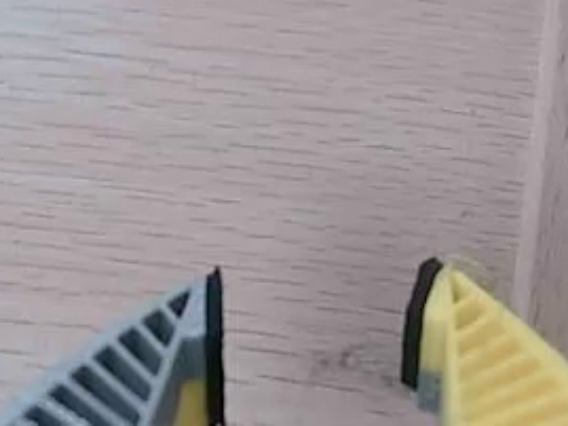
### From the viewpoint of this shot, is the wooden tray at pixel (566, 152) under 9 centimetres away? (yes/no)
no

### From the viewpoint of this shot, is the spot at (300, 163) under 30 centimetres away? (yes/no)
yes

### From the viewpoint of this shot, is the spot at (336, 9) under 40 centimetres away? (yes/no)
yes

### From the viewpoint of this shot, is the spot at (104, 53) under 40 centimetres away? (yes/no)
yes

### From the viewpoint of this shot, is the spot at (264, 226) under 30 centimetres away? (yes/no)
yes

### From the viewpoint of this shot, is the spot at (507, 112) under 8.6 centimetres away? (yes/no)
no

